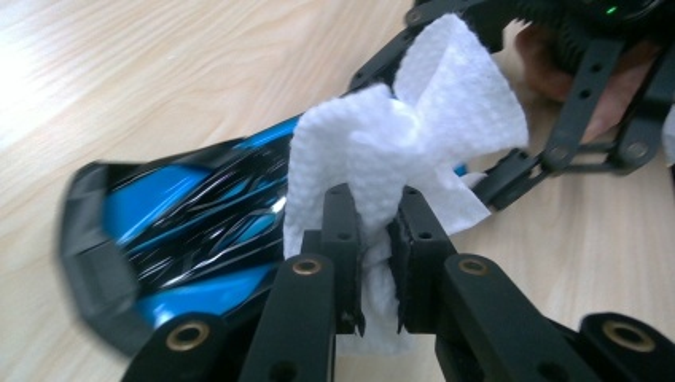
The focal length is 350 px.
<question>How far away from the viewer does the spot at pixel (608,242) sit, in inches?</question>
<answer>6.5 inches.</answer>
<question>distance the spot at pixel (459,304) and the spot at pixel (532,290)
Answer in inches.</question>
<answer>4.1 inches.</answer>
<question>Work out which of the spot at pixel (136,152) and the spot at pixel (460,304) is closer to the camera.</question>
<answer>The spot at pixel (460,304).</answer>
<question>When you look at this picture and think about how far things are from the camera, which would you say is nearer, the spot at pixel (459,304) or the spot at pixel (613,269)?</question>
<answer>The spot at pixel (459,304).</answer>
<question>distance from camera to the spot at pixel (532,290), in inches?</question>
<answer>5.7 inches.</answer>
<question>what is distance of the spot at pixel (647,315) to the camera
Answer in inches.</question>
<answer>5.8 inches.</answer>
